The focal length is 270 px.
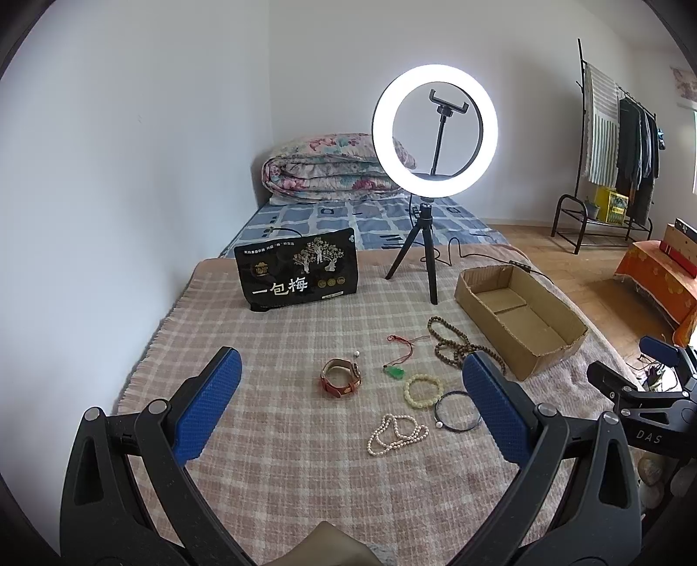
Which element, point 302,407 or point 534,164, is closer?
point 302,407

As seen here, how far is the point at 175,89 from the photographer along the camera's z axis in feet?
1.496

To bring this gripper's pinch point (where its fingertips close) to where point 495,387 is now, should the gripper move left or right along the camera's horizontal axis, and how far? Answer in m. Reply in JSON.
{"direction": "right", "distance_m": 0.051}

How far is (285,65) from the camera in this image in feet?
4.234

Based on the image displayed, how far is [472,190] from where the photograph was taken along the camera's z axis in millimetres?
1783

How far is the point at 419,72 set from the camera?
324 mm

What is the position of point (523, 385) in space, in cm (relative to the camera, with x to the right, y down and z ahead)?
(27.6, 17.4, 33.3)

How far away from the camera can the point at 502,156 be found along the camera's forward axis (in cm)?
163.5

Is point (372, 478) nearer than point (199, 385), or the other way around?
point (199, 385)

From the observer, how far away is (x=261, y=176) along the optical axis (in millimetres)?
1293

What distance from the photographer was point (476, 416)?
0.303m

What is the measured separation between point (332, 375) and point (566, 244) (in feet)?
6.933

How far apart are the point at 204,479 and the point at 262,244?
400 millimetres

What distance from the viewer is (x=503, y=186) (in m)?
1.752

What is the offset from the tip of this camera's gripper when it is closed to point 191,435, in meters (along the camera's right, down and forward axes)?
(-0.049, 0.016, -0.068)

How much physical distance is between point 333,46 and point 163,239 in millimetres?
1588

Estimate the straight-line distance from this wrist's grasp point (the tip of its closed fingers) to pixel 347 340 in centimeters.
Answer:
33.2

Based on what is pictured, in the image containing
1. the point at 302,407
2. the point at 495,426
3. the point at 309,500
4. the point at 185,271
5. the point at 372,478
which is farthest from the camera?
the point at 185,271

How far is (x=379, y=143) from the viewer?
402mm

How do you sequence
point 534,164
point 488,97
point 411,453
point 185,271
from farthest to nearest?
point 534,164, point 185,271, point 488,97, point 411,453

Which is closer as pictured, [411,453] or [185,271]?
[411,453]

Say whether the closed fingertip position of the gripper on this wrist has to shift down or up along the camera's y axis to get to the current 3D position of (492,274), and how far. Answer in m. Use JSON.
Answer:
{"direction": "up", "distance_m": 0.036}

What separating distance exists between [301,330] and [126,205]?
0.426 meters

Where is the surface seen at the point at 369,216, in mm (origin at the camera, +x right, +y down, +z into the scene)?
(80, -234, 1062)

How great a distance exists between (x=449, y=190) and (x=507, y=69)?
5.987 feet

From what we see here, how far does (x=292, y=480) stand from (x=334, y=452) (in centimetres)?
6.4

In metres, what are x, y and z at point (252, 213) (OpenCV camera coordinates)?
(-0.452, -0.285, 1.178)
